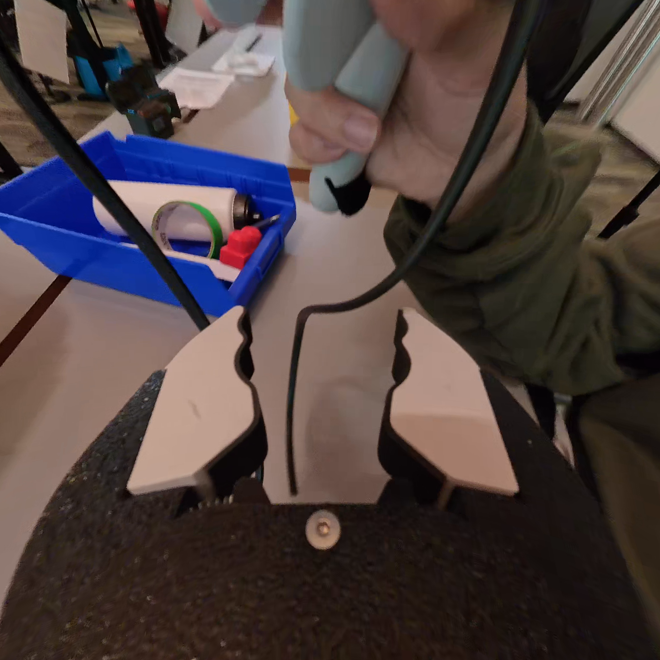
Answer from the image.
Prompt: Is the blue bin at (x=94, y=264) nearer to the point the photo was taken from than the pale grey-green handle at (x=368, y=64)? True or false?
Response: false

Prompt: The spot at pixel (x=78, y=120) and the red block at (x=240, y=245): which of them is farther from the lens?
Response: Looking at the spot at pixel (x=78, y=120) and the red block at (x=240, y=245), the one further back is the spot at pixel (x=78, y=120).

Prompt: What's the depth to the white tube at (x=143, y=198)? [mm]
Response: The white tube at (x=143, y=198) has a depth from the camera of 379 millimeters.

Prompt: What's the depth of the olive sleeve at (x=502, y=286) in this frame? [mm]
Response: Seen from the camera, the olive sleeve at (x=502, y=286) lies at a depth of 205 millimeters.

Prompt: Estimate the distance that separates the grey table at (x=94, y=360) and the blue bin at (x=94, y=264). [mm]
Response: In the real scene, the grey table at (x=94, y=360) and the blue bin at (x=94, y=264) are separated by 111 millimeters, point to point.

Prompt: Find the distance between the olive sleeve at (x=502, y=286) and the red block at (x=240, y=245). [mm]
Response: Measured in 3D, the distance from the olive sleeve at (x=502, y=286) to the red block at (x=240, y=245) is 277 millimeters.

Prompt: Find the distance between the grey table at (x=94, y=360) and the camera. [mm]
Response: Measured from the camera, the grey table at (x=94, y=360) is 316 millimeters away.

